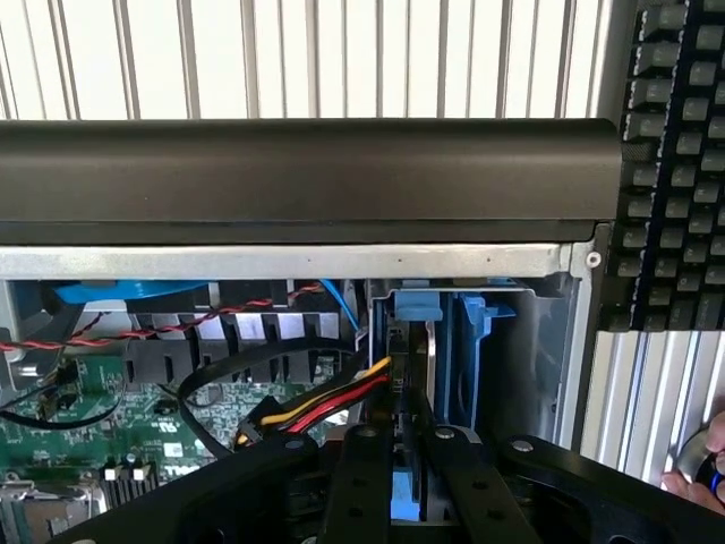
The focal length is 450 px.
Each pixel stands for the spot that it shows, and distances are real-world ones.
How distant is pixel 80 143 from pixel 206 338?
0.388 ft

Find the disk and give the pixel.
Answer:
(410, 499)

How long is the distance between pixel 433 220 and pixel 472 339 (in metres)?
0.07

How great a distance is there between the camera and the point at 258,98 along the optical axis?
295 mm

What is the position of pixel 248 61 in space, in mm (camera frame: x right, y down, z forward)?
(-74, -141, 290)

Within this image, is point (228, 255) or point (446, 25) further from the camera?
point (446, 25)

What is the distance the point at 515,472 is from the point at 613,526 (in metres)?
0.02

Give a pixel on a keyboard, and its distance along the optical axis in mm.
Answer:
(675,160), 271 mm

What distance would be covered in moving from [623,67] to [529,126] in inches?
7.92

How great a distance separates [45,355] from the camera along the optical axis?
0.17 m

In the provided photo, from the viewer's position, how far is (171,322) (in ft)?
0.73

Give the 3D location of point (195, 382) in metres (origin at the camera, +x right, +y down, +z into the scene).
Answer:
(-0.086, 0.054, 0.228)

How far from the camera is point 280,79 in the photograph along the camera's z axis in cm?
29.3

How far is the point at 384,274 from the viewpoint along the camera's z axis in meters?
0.14

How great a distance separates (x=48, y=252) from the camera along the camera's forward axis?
14.0 centimetres

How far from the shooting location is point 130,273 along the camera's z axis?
14.2cm

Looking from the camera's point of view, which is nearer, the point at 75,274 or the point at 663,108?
the point at 75,274

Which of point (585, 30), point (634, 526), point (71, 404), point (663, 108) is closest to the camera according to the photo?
point (634, 526)

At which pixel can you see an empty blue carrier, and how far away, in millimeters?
[475, 353], 188 millimeters

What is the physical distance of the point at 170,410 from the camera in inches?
12.39
